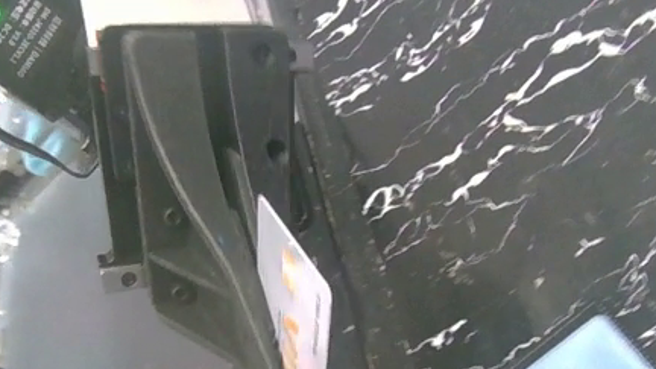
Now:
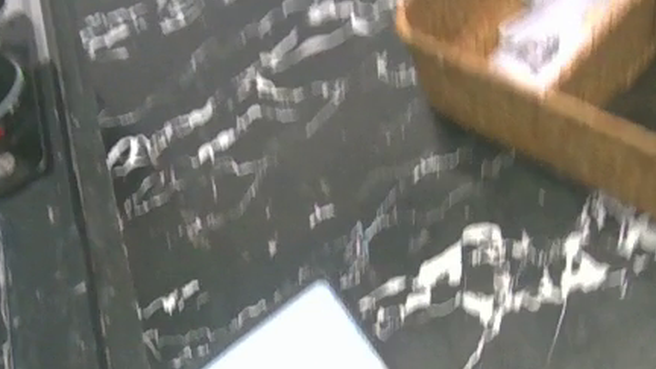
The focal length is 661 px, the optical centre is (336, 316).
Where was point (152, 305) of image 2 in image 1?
[421, 345]
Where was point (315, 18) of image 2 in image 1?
[560, 52]
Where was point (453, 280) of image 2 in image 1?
out of view
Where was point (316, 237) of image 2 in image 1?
[586, 270]
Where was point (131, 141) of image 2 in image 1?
[385, 192]
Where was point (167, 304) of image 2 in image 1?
[436, 341]
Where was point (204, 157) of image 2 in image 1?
[457, 198]
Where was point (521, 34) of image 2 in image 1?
out of view
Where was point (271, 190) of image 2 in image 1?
[532, 227]
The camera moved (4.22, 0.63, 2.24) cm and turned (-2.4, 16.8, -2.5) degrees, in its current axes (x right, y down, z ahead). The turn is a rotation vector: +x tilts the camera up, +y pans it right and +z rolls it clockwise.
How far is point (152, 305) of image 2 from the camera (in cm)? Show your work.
Match in image 1: (421, 345)
Lens distortion: small
Without the rotation = (421, 345) rotated by (2.4, -16.8, 2.5) degrees = (225, 317)
Disparity in x = 225 - 152 = 73 px
Pixels from centre = 225 - 336 = -111 px
Depth = (focal length * move right - pixels from centre * move ahead) / disparity = (661 * 4.22 - (-111) * 2.24) / 73 = (2789.42 - (-248.64)) / 73 = 3038.06 / 73 = 41.6 cm
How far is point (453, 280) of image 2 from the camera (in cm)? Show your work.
Match in image 1: out of view, so can't triangulate
Depth by eye ~ 34.3 cm
